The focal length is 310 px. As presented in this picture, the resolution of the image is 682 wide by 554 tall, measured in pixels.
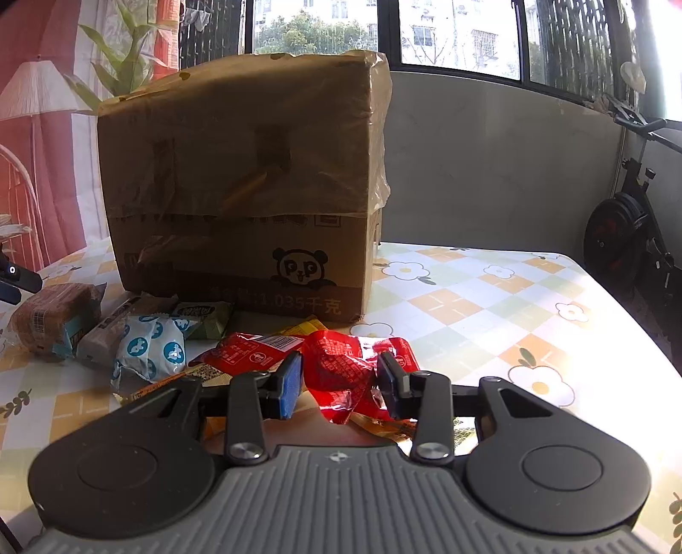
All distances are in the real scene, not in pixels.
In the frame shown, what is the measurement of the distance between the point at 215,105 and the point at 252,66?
4.4 cm

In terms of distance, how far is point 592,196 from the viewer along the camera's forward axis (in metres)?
1.293

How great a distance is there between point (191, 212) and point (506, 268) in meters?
0.378

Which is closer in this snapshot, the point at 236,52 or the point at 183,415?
the point at 183,415

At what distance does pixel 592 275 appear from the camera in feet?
4.070

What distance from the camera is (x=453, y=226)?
1512 millimetres

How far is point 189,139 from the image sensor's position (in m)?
0.229

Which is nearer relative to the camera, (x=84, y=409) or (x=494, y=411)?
(x=494, y=411)

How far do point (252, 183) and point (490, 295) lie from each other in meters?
0.261

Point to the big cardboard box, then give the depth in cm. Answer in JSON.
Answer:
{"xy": [243, 188], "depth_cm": 23.4}

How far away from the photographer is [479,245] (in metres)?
1.534

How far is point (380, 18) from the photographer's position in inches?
47.59

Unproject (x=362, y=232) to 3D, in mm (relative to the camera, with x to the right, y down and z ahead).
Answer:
(19, -37, 238)

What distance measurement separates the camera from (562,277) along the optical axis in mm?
355

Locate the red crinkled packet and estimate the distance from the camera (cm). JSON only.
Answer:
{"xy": [341, 371], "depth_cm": 13.4}

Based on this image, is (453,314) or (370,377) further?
(453,314)

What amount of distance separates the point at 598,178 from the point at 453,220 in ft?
3.061

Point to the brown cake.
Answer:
(51, 315)

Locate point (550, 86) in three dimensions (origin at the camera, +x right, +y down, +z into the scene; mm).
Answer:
(1153, -1057, 1191)

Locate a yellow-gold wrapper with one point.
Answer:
(375, 424)

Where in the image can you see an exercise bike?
[627,239]

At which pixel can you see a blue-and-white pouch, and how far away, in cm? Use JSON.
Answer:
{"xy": [149, 350], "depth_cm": 19.1}

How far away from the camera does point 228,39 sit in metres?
1.339
